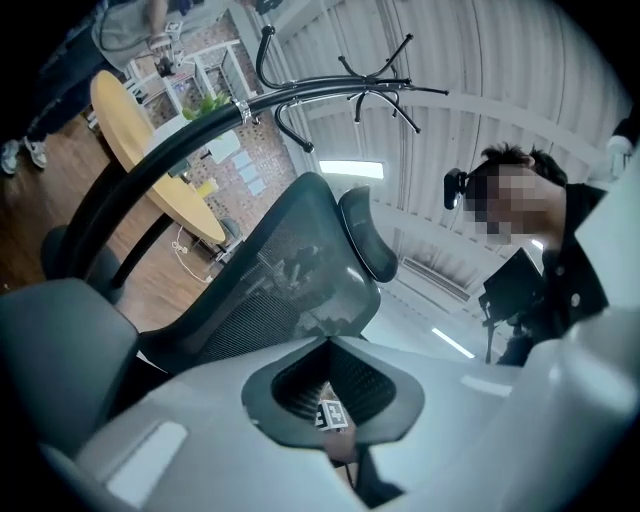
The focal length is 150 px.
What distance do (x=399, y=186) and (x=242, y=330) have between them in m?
2.422

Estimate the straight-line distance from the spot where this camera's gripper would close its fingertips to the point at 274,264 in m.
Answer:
0.195

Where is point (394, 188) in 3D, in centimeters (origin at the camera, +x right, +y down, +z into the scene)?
(105.8, -105.1, 204.1)

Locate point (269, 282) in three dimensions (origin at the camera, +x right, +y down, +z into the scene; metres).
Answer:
(-0.101, 0.045, 0.269)

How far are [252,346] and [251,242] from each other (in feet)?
0.643

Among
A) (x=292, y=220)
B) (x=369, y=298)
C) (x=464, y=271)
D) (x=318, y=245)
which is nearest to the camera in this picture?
(x=292, y=220)

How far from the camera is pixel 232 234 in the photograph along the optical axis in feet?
7.279

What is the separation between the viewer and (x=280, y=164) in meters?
2.413

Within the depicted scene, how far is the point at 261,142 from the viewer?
79.62 inches

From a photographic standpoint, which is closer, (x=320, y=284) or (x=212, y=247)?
(x=320, y=284)

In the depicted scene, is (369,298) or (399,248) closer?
(369,298)

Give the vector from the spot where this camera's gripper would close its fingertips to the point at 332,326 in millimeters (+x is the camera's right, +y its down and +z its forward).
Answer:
(15, 140, 294)

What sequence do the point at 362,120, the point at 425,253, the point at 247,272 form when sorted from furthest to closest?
1. the point at 425,253
2. the point at 362,120
3. the point at 247,272

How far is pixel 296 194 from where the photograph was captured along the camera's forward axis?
28.3 centimetres

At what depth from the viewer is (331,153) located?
233.6 cm

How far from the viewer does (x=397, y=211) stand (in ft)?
7.331

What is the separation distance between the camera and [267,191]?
2.482 metres

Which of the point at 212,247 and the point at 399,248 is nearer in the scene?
the point at 212,247

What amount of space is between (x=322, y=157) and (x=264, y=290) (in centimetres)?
300.6

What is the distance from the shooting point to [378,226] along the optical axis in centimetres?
281.6

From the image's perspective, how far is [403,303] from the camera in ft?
11.899

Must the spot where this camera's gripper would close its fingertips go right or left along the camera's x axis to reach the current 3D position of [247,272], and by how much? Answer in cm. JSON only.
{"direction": "left", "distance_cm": 13.7}

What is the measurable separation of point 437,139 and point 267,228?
202.8 centimetres

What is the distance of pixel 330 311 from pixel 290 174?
9.526ft

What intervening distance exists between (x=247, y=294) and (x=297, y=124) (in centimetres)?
294.3

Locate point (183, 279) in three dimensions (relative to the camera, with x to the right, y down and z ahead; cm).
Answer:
(-143.7, 22.0, 120.8)

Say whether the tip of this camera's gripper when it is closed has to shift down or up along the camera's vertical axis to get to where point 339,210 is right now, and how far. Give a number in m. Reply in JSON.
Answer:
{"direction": "up", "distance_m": 0.174}
